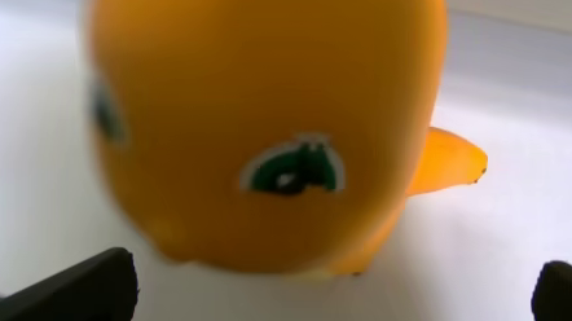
Point <487, 289> has a depth from the camera of 15.9 cm.
The range from the camera to point <445, 254> is 16.7 cm.
Of the two, point <496, 263> and point <479, 144>, the one nearest the camera is point <496, 263>.
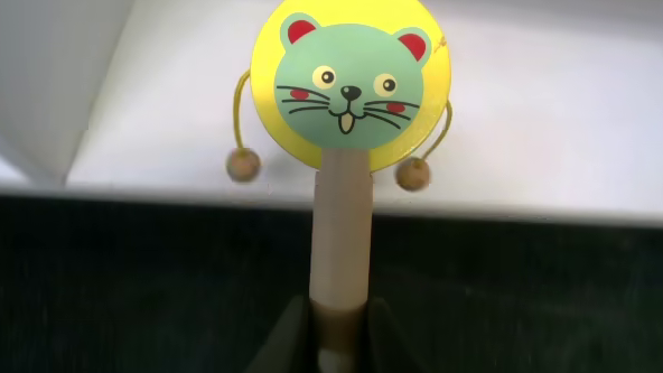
Point <149, 46> has a depth from the camera of 21.8 cm.
The range from the camera to point <169, 42> is 22.2 cm.
Of the two, point <653, 35> and the rattle drum at <351, 77>, the one nearest the camera is the rattle drum at <351, 77>.
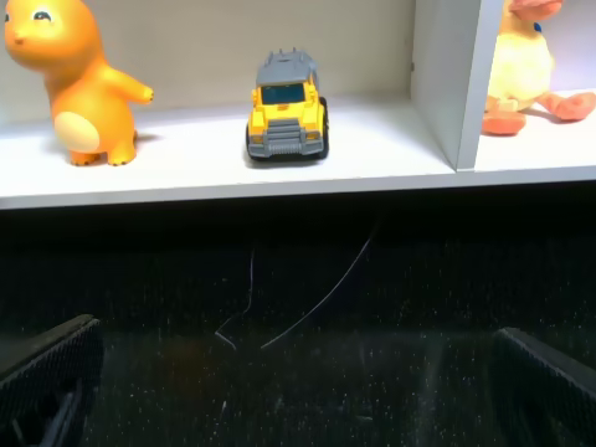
Point <173, 268> has a depth from the camera of 36.8 cm.
The range from the camera to the yellow duck plush at <519, 68> is 34.5 cm.
